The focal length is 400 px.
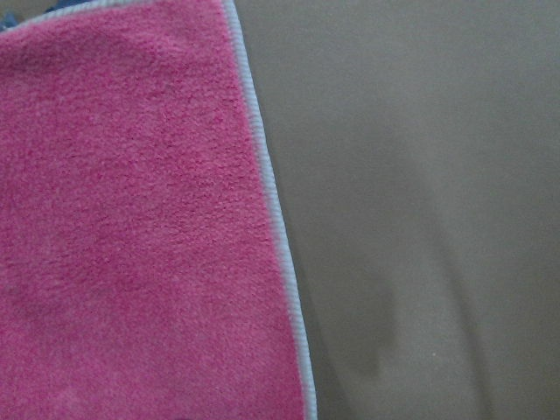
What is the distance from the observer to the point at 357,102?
0.189 metres

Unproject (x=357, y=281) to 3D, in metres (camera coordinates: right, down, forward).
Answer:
(0.036, 0.034, 0.189)

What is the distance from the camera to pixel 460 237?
0.188 meters

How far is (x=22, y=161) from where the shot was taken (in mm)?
189

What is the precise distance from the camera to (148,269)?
18.8 centimetres

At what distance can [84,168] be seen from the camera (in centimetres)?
18.8

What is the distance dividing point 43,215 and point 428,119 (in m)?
0.185

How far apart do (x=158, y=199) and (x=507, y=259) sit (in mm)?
164

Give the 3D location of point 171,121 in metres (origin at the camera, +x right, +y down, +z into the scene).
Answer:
(-0.051, -0.041, 0.187)

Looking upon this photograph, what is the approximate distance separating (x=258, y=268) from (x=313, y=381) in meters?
0.059

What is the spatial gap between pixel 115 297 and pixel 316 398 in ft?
0.345

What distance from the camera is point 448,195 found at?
188 mm

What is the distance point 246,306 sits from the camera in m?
0.187

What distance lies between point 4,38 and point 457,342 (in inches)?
9.93

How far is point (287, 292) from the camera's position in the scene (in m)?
0.186

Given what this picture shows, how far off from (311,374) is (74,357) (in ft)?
0.362

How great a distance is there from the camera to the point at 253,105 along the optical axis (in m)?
0.187

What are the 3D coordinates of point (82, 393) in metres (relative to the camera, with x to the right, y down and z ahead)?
(-0.093, 0.086, 0.189)
